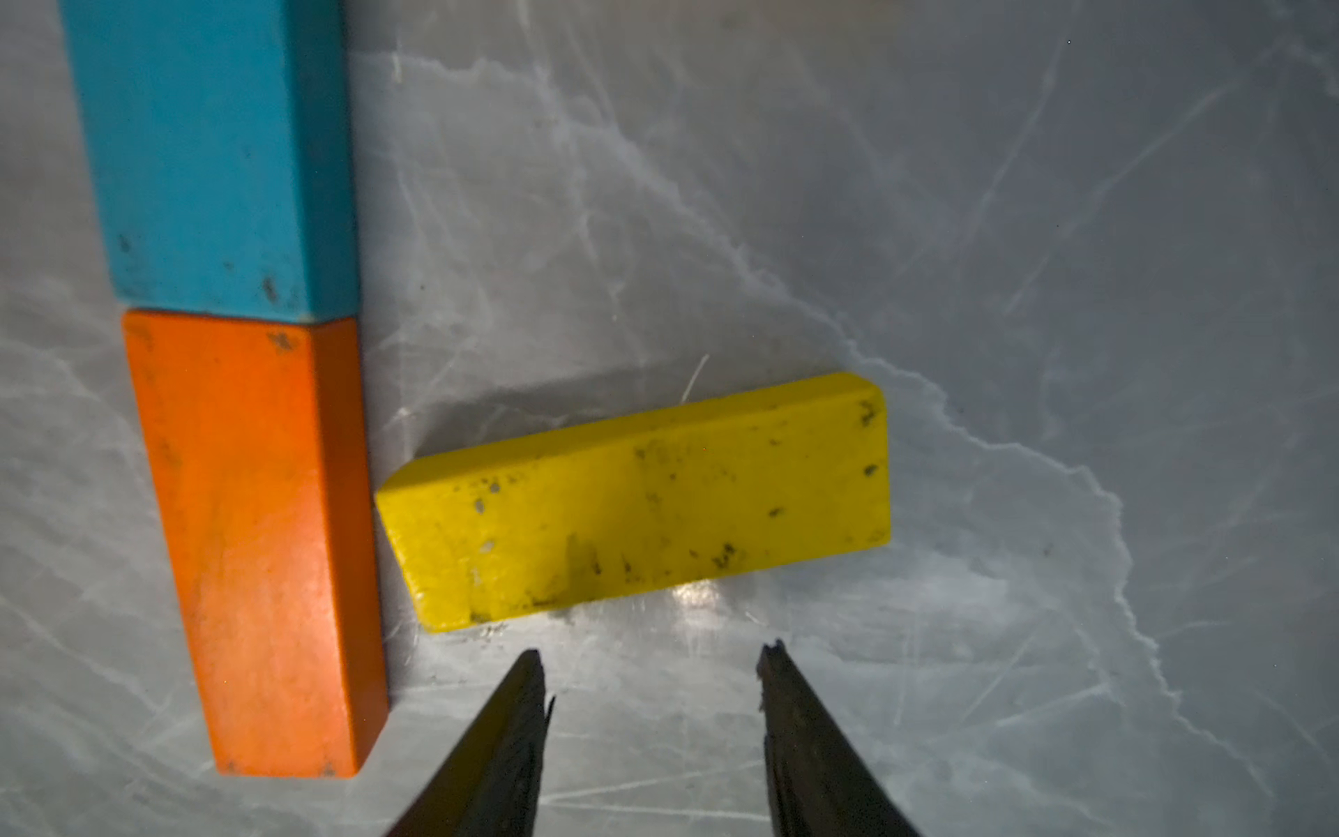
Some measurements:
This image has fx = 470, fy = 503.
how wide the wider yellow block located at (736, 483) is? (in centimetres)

3.1

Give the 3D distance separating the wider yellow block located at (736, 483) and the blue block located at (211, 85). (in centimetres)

9.6

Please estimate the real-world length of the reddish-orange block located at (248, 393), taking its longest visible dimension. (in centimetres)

8.9

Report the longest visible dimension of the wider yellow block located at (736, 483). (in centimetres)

9.0

